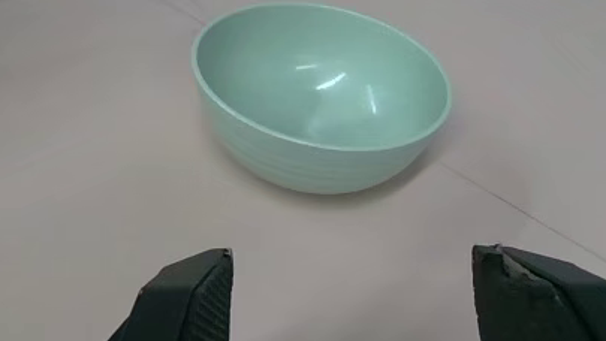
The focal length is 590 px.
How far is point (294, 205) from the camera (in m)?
0.30
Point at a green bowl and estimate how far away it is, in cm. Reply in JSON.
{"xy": [320, 93], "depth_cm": 34.4}
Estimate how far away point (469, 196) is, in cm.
32.7
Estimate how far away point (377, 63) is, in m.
0.35
